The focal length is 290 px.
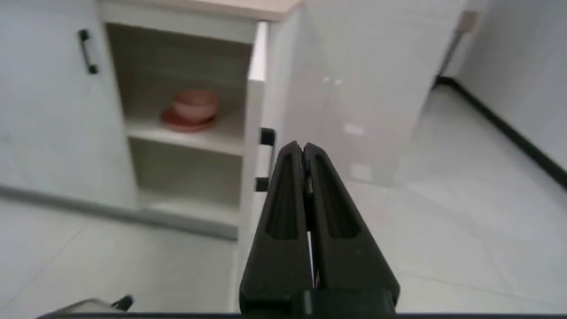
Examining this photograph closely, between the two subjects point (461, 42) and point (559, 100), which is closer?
point (559, 100)

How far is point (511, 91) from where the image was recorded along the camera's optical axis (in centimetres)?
187.0

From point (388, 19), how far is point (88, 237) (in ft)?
4.37

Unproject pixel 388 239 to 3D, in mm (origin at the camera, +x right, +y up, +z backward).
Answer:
(414, -308, -1125)

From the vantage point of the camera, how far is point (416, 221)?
1.22 metres

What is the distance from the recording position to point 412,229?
1.18m

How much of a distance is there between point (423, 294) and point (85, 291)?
1.04m

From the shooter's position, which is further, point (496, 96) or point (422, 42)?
point (496, 96)

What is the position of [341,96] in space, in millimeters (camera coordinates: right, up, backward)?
(261, 285, -1275)

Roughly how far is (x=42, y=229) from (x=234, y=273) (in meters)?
0.69

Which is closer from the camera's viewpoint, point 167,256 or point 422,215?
point 167,256

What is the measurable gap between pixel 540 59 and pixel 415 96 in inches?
42.43

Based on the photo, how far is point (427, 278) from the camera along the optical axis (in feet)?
3.28

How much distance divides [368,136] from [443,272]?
0.64 m

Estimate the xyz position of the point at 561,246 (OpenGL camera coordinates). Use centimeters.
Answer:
(114.0, -35.0, -117.6)

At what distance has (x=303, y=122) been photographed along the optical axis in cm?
137.1

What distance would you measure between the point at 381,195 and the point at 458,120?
111.1cm

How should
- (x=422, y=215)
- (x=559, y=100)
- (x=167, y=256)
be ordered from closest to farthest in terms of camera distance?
1. (x=167, y=256)
2. (x=422, y=215)
3. (x=559, y=100)

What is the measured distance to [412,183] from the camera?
1419 millimetres

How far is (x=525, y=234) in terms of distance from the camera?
1212 mm

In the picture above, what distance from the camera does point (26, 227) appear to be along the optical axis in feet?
3.24

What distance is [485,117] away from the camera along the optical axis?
205.1 cm

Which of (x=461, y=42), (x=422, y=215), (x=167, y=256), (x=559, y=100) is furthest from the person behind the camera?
(x=461, y=42)
